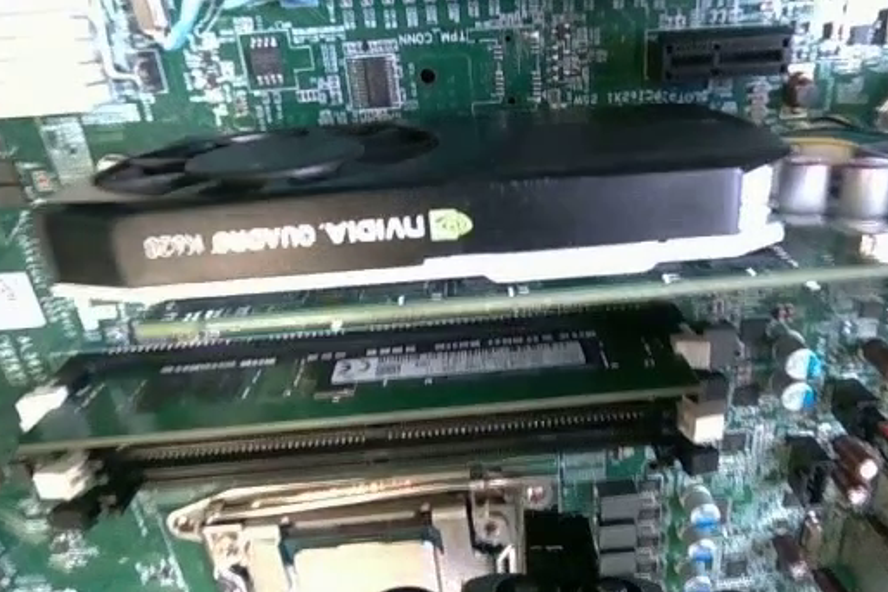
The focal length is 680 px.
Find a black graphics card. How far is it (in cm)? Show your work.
Position in the image: (512, 195)
Edge pixels: (38, 224), (770, 183)
Span in the image = sqrt((770 - 38)**2 + (224 - 183)**2) = 733 px
Actual span ~ 8.5 cm
Distance = focal length * actual span / span in the image = 680 * 8.5 / 733 = 7.9 cm
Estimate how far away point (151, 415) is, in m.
0.136
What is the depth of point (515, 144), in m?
0.092
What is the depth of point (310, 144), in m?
0.104
